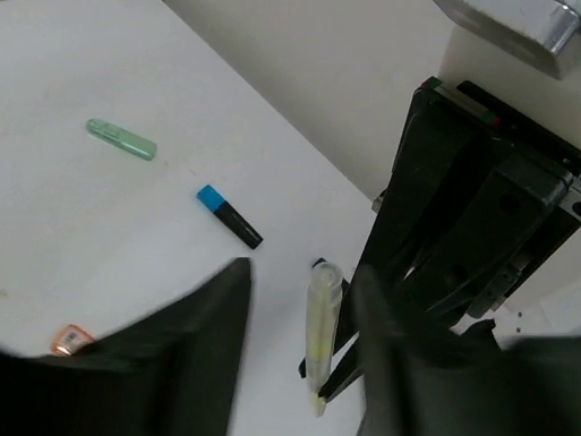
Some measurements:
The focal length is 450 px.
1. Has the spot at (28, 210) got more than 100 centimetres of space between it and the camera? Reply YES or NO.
NO
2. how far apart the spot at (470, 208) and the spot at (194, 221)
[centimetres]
46.0
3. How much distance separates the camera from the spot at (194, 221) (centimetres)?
57.0
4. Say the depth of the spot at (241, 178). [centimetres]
66.5
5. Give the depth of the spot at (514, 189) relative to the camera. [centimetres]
13.4
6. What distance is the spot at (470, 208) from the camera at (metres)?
0.147
